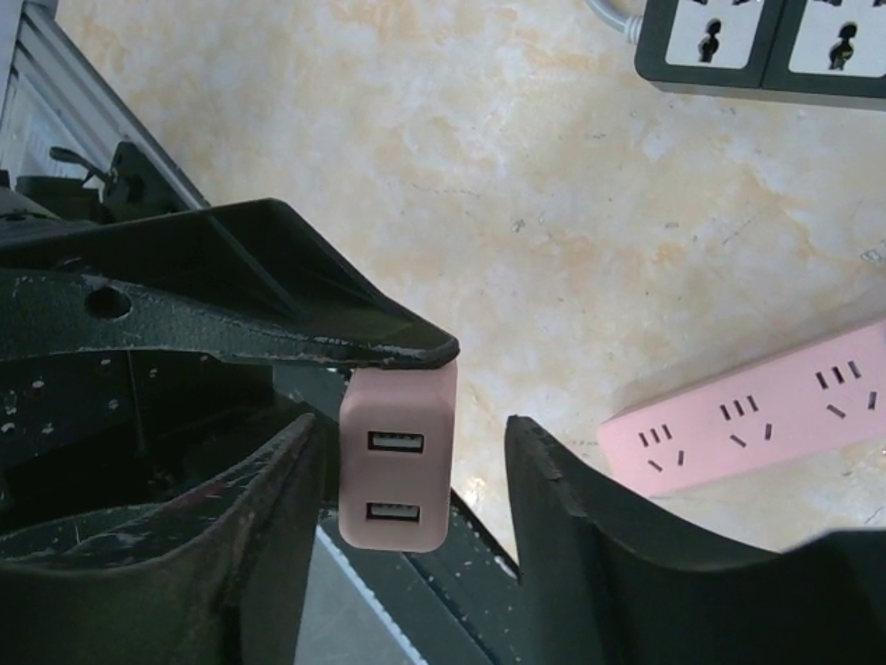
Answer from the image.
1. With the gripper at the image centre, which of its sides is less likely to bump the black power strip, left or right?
Left
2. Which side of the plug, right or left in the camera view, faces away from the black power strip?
Left
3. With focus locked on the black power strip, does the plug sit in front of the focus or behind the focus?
In front of the focus
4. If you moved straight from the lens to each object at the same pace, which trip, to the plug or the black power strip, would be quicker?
The plug
